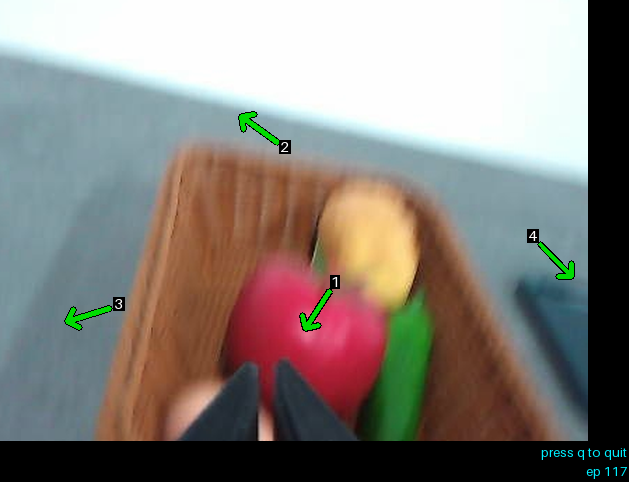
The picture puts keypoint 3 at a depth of 0.37m.
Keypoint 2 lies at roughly 0.74m from the camera.
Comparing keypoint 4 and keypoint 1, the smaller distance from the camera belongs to keypoint 1.
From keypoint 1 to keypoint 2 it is 0.49m.
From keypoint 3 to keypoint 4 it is 0.45m.
